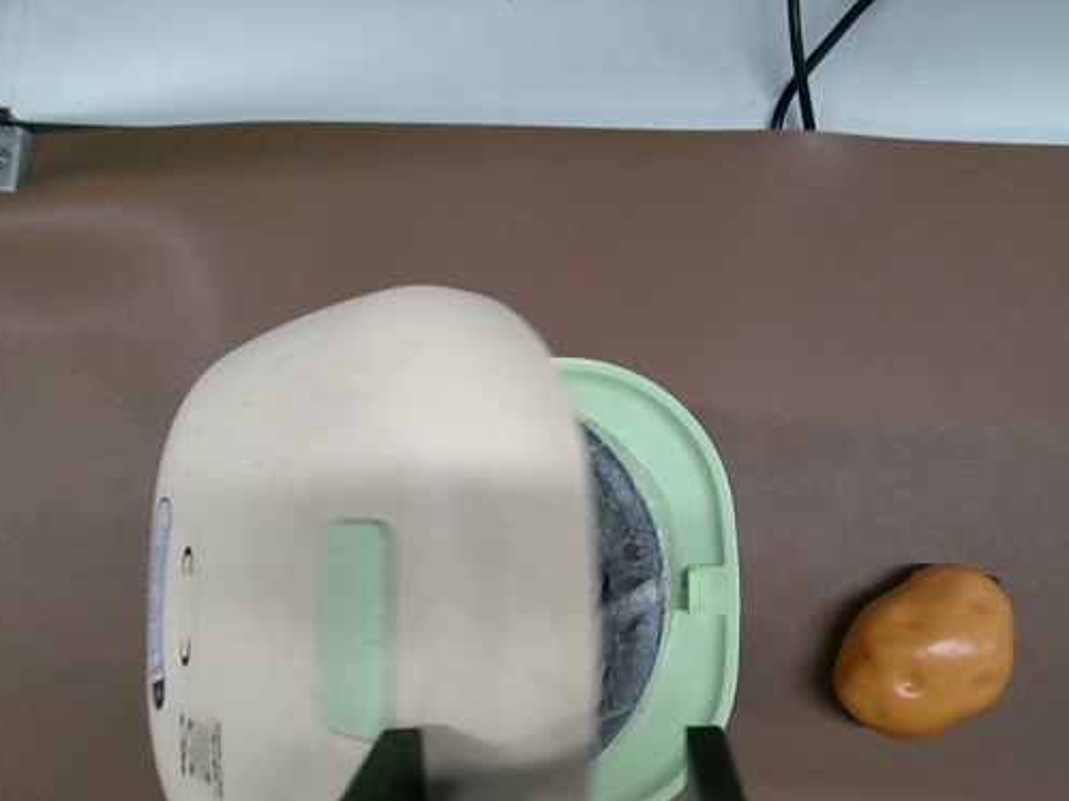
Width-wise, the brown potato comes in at 8.8 cm.
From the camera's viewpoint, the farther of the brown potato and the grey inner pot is the brown potato.
